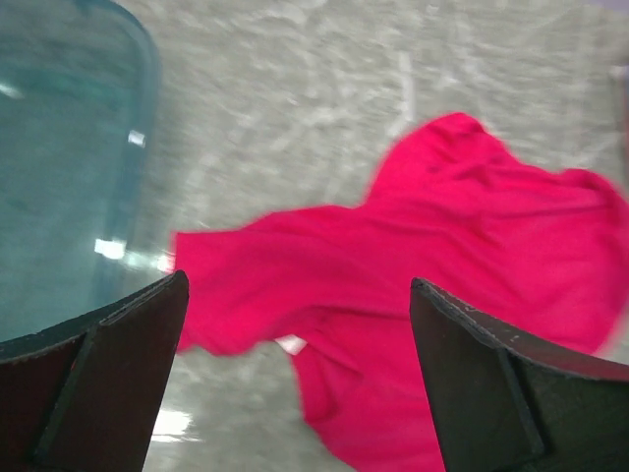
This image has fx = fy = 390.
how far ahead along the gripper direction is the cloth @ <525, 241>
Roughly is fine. Approximately 9 in.
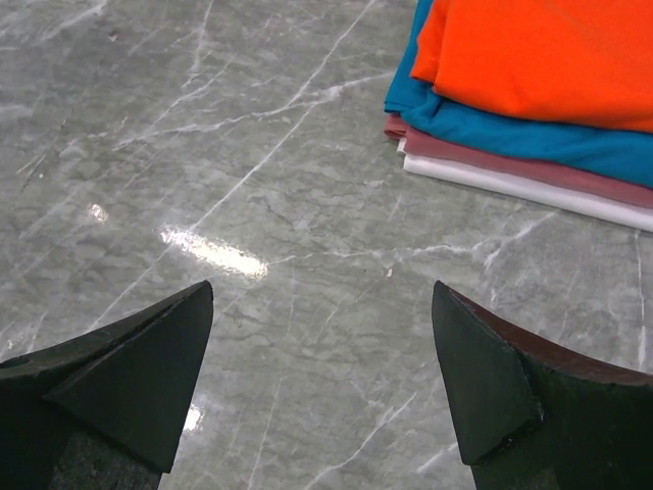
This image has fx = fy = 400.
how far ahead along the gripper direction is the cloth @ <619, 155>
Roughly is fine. Approximately 6 in.
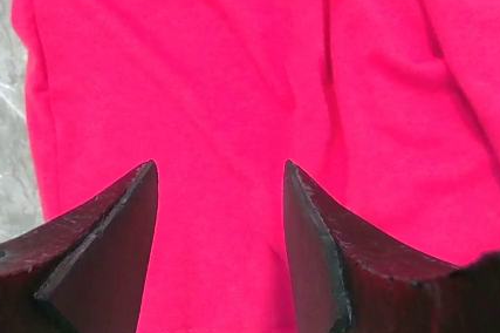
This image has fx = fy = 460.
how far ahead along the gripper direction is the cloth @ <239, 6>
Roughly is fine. Approximately 5 in.
